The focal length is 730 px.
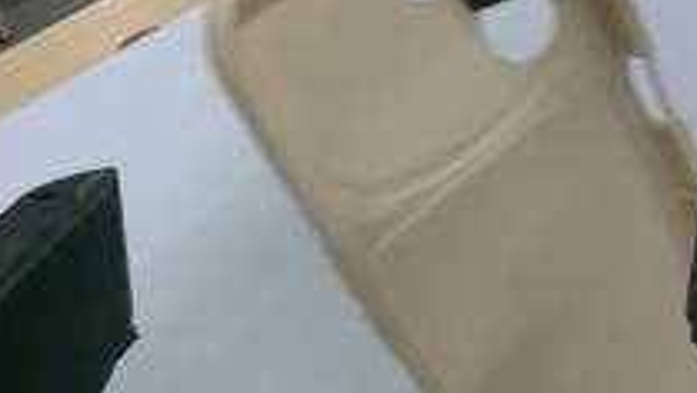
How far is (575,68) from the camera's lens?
0.158 metres

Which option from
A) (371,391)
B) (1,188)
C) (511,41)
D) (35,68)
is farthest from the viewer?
(35,68)

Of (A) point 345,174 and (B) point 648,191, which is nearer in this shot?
(A) point 345,174

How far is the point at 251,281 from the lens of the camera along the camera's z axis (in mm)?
304

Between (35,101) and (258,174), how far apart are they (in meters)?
0.149

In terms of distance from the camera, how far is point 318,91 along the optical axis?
0.453 feet

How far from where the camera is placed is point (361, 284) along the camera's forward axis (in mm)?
143

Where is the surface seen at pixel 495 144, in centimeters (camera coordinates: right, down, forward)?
(3.1, -1.1, 15.3)

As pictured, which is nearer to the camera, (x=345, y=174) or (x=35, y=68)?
(x=345, y=174)

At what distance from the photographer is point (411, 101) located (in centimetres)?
14.6

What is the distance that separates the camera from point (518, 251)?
0.159m

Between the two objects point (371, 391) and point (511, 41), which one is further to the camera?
point (511, 41)

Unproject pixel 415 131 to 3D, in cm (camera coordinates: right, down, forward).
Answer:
(1.4, -1.3, 14.7)

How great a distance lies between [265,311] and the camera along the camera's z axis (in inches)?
11.53

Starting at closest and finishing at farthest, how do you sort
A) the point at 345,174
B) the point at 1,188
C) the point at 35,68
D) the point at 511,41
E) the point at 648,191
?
the point at 345,174 → the point at 648,191 → the point at 1,188 → the point at 511,41 → the point at 35,68

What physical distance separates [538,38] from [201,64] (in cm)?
19.5

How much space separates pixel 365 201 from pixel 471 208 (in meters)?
0.025

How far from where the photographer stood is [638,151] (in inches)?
6.56

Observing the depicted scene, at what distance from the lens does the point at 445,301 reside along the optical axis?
0.154m

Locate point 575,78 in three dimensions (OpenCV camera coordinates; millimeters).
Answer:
(50, -26, 158)

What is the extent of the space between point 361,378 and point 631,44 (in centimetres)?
16.1

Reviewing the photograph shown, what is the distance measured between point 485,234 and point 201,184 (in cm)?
21.6

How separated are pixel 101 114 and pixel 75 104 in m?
0.020
